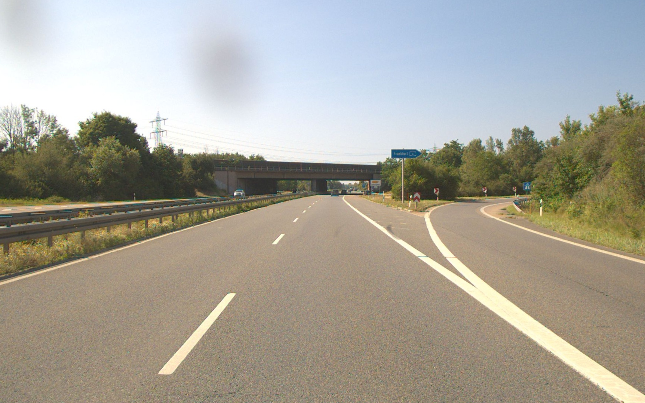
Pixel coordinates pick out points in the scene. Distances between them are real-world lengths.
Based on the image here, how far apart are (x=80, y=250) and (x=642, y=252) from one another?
1438 centimetres

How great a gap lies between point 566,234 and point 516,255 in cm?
931

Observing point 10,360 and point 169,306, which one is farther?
point 169,306

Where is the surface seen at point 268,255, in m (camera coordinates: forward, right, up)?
(13.97, -1.24, -1.19)

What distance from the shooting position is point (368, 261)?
13.1 meters

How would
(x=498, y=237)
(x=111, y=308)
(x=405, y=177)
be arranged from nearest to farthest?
1. (x=111, y=308)
2. (x=498, y=237)
3. (x=405, y=177)

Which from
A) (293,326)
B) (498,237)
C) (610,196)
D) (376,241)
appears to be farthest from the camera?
(610,196)

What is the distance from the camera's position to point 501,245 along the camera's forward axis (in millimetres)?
17110

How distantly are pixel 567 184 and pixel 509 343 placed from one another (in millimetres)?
37610

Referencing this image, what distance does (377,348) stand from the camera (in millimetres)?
5927

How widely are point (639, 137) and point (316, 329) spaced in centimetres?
2401

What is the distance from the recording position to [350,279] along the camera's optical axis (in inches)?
412

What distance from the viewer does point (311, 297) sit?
340 inches

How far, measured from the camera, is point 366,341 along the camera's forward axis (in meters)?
6.30

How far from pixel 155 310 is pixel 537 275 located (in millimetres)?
6914

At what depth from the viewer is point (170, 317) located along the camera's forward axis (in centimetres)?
721

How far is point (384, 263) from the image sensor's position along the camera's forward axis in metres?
12.6

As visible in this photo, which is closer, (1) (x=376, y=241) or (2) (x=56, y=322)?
(2) (x=56, y=322)

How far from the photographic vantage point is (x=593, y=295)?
9.06 m

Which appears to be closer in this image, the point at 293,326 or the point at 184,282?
the point at 293,326

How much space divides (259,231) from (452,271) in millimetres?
11030

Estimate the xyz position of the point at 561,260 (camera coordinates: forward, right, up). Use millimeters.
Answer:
(13612, 5424, -1277)

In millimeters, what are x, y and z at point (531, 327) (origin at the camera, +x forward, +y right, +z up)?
(6810, 2366, -1361)
